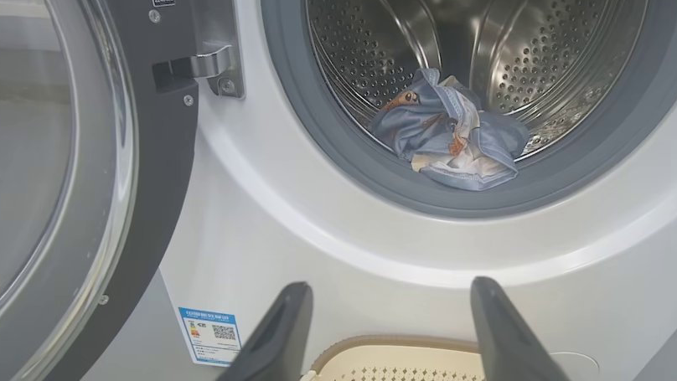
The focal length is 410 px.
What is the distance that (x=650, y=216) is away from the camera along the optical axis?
326 mm

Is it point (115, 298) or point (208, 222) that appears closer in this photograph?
point (115, 298)

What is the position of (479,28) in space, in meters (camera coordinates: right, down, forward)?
(0.194, -0.224, 0.554)

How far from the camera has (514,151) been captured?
399 millimetres

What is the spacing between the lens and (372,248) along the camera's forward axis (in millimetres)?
406

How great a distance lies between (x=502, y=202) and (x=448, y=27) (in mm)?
318

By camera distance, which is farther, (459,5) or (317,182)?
(459,5)

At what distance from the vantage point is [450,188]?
0.38 metres

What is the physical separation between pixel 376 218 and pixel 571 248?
190 mm

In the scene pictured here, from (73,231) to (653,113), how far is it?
15.60 inches

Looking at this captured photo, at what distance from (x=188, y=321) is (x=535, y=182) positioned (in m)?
0.41

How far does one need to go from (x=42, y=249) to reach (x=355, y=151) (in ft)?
0.72

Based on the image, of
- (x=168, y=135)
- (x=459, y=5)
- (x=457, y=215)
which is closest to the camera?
(x=168, y=135)

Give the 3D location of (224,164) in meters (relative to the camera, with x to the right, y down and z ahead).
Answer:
(-0.093, -0.021, 0.361)

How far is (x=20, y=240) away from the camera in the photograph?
236mm

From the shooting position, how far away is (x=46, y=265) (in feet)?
0.77

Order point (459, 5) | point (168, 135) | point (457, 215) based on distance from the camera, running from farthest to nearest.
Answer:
point (459, 5), point (457, 215), point (168, 135)

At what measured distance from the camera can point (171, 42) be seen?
265 millimetres

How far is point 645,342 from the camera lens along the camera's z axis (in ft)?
1.29

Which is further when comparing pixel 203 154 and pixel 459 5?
pixel 459 5

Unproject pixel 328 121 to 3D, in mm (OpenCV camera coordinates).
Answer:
(-7, -56, 346)

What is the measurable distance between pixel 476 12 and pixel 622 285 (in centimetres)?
39.7

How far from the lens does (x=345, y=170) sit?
364 mm
